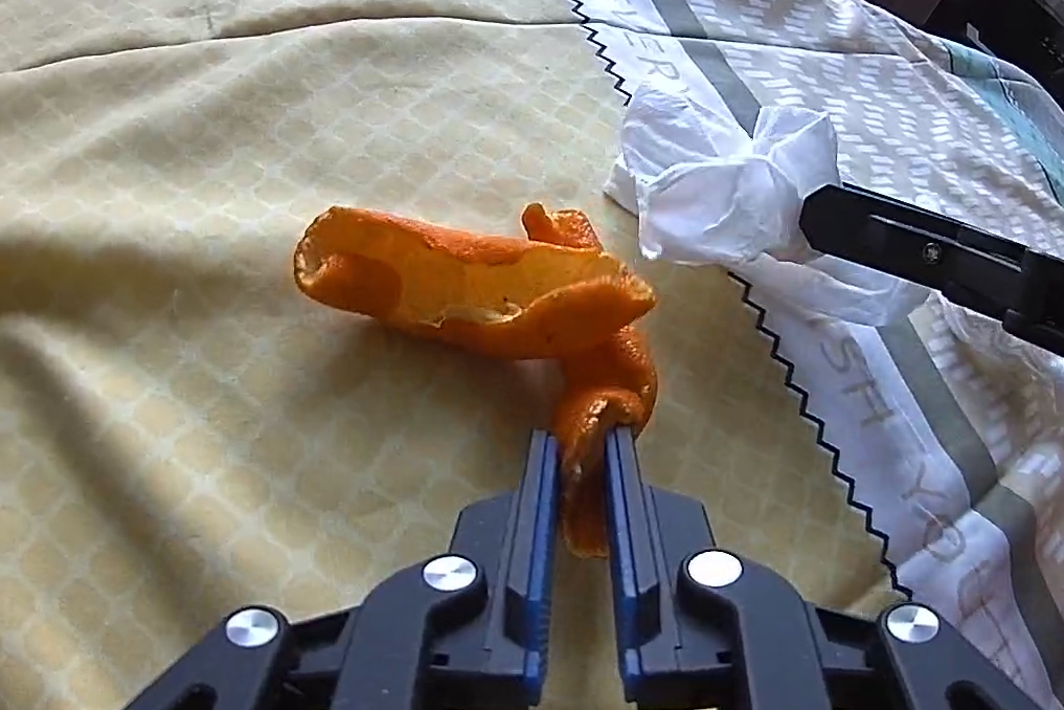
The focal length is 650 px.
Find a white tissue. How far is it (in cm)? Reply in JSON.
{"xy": [717, 193], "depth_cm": 16.8}
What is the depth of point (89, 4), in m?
0.17
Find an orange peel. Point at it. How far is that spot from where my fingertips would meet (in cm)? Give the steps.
Where the fingertips would meet: pixel (574, 451), depth ≈ 13.1 cm
Orange peel: pixel (478, 292), depth ≈ 13.7 cm
Forward = object depth - fingertip depth = 13.7 - 13.1 = 0.6 cm
Right of the fingertips ≈ -2.0 cm
Down from the fingertips ≈ -3.3 cm
Distance = √(forward² + right² + down²) = √(0.6² + (-2.0)² + (-3.3)²) = 3.9 cm
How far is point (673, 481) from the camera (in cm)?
14.8
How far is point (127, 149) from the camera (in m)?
0.14
